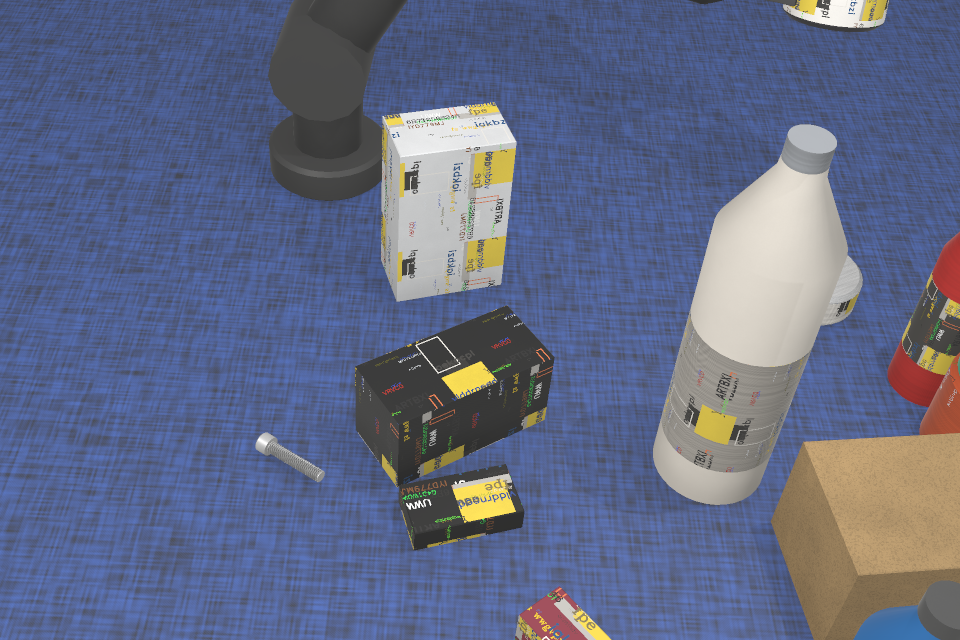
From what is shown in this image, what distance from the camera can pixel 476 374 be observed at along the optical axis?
0.871 m

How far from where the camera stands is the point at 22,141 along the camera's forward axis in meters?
1.157

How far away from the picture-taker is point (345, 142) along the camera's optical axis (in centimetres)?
110.6

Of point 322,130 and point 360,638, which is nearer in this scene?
point 360,638

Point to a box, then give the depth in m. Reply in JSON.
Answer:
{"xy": [460, 506], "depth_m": 0.849}

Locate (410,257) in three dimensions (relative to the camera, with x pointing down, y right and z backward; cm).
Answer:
(-5.4, -6.0, -99.6)

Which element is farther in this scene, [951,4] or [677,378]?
[951,4]

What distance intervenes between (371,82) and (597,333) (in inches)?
17.11

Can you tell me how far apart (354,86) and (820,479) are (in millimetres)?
528

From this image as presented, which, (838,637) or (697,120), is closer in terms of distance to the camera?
(838,637)

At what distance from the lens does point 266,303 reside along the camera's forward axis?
1.017 meters

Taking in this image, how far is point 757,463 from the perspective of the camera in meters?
0.867

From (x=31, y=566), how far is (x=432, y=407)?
0.302 metres

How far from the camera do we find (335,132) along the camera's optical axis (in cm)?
109.4

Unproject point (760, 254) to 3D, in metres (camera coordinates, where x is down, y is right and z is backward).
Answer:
(-0.041, 0.176, -0.730)

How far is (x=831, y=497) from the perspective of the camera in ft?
2.568

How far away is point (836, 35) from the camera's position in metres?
1.415

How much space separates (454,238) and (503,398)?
174 mm
